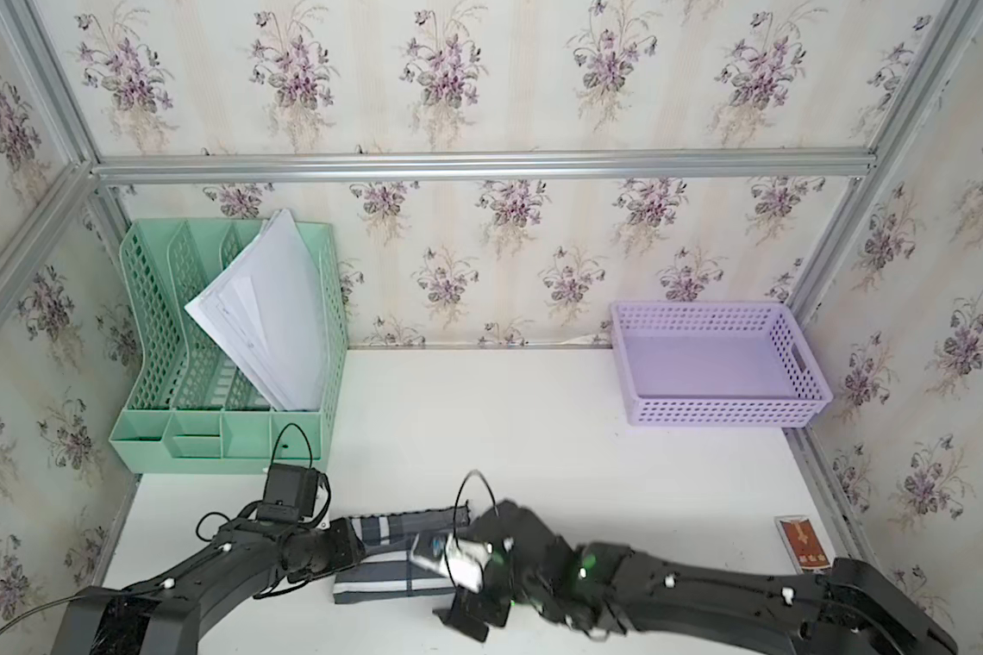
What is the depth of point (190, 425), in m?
1.048
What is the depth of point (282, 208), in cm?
102.6
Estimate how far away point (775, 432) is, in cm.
110.4
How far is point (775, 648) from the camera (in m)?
0.484
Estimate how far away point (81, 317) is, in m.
0.969
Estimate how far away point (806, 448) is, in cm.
112.0
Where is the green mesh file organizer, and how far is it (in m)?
(194, 405), 1.101 m
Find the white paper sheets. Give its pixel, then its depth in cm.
(262, 306), 97.0 cm
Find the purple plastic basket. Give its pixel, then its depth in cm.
(680, 363), 123.5 cm
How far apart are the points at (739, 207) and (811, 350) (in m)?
0.289
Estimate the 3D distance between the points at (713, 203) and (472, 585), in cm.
76.4
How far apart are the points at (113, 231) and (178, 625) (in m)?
0.801
